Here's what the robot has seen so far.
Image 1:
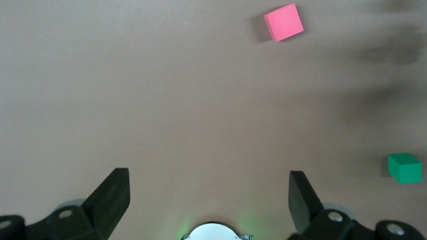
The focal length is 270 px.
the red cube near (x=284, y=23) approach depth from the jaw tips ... 39.8 centimetres
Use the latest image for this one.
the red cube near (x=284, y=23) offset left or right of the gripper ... right 12.6 centimetres
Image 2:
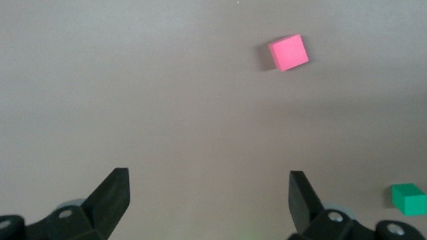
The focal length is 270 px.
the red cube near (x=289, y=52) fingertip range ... 43.2 centimetres
